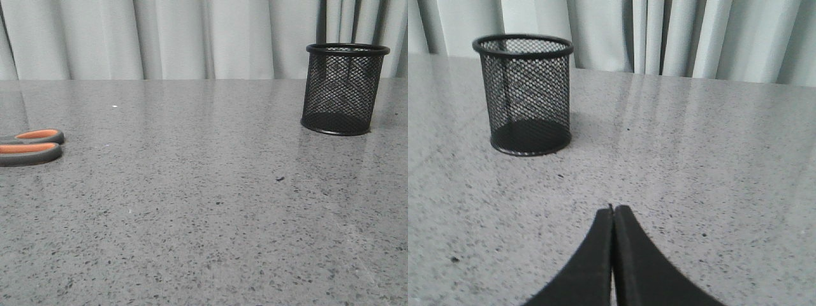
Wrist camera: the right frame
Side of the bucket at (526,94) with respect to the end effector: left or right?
Confirmed: left.
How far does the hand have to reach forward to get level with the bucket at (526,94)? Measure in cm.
Around 16.9 centimeters forward.
